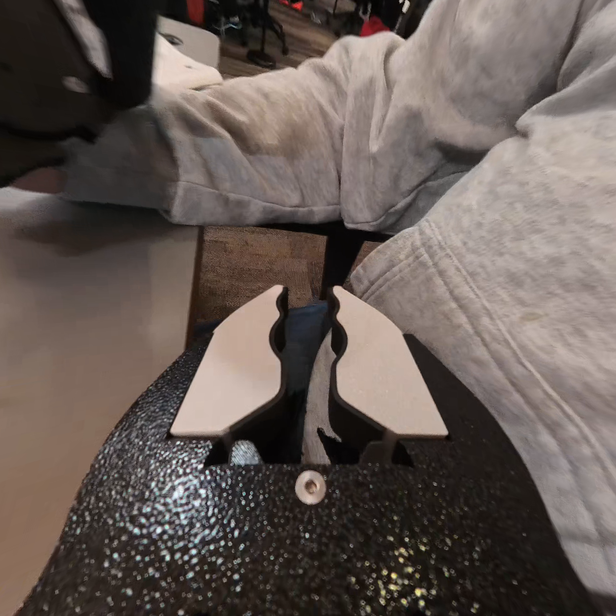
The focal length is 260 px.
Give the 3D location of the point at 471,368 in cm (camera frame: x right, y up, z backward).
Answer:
(7.0, -2.6, -11.1)

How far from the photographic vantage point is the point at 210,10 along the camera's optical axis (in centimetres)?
224.1

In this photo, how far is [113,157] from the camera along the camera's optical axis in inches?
5.93

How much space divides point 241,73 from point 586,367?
2727 mm

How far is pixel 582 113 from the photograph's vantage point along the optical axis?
0.12 meters

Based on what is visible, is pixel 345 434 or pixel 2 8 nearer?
pixel 345 434

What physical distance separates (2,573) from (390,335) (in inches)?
6.48

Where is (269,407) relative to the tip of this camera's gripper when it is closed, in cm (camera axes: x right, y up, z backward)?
(-1.1, -3.6, 7.5)

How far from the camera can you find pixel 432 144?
193 millimetres

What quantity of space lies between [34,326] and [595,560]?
250 mm

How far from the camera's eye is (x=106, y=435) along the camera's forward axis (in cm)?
12.1

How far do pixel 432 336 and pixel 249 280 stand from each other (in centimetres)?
98.7

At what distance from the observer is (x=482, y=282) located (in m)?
0.12

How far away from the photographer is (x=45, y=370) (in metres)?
0.13

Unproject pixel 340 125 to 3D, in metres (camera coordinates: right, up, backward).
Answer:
(0.028, 0.157, -0.222)

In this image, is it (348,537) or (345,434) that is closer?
(348,537)

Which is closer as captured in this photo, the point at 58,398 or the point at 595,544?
the point at 595,544

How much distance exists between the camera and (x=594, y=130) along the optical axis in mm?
114

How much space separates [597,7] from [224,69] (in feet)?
8.47

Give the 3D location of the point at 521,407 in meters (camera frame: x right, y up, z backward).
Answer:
(0.079, -0.037, -0.095)

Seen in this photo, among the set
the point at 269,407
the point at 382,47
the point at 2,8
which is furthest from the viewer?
the point at 382,47

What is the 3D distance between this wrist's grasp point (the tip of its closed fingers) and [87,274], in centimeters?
13.6

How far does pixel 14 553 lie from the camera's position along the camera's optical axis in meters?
0.10

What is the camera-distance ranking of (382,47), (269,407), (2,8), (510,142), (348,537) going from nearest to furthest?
(348,537)
(269,407)
(2,8)
(510,142)
(382,47)

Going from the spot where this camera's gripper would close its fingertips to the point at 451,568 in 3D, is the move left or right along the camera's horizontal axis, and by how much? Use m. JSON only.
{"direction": "right", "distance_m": 0.022}

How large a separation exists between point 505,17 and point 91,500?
10.80 inches

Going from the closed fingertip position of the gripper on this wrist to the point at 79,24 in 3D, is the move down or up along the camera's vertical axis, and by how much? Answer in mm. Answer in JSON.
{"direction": "up", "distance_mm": 99}
